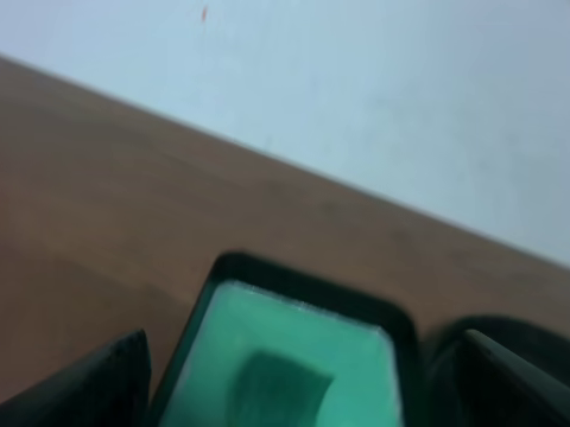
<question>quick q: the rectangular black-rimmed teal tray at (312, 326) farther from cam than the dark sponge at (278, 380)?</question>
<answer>Yep.</answer>
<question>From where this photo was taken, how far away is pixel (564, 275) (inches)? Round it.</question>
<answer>Depth: 25 in.</answer>
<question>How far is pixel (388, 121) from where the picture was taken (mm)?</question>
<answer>The depth is 582 mm.</answer>
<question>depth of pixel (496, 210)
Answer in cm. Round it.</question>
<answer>Roughly 63 cm from the viewpoint.</answer>
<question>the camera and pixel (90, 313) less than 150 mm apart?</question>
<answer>Nope.</answer>
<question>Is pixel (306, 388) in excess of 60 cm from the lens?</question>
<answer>Nope.</answer>
